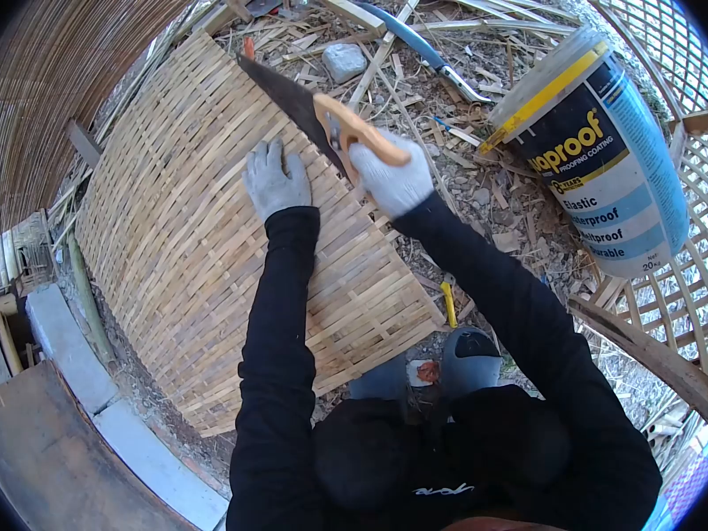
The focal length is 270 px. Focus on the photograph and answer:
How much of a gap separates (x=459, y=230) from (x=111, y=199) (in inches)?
37.79

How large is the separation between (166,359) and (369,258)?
71.0cm

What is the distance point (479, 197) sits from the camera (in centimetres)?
49.8

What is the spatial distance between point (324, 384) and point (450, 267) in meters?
0.384

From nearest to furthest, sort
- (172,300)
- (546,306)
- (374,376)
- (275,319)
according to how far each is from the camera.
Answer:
(546,306) < (275,319) < (374,376) < (172,300)

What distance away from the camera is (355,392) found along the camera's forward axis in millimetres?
539

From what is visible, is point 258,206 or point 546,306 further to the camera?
point 258,206

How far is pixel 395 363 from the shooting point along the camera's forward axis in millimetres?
544

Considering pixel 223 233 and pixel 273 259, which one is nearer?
pixel 273 259

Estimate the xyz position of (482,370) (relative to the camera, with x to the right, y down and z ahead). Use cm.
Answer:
(27.0, 22.0, 49.5)

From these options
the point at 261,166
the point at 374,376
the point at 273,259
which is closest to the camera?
the point at 273,259

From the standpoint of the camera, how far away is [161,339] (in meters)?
0.650

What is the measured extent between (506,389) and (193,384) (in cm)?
79.8

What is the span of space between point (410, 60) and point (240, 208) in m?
0.504

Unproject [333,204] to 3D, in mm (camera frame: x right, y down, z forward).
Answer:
(-35, -106, 468)

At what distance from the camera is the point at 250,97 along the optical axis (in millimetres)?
452

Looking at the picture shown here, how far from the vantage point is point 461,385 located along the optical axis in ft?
1.652

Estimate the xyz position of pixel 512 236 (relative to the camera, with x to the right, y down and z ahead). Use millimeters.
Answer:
(324, -58, 488)

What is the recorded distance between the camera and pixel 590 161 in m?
0.249

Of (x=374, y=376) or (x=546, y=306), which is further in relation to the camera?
(x=374, y=376)

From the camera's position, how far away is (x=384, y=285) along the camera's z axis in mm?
479

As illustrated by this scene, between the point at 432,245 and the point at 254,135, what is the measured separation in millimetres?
402

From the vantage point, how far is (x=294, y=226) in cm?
42.0
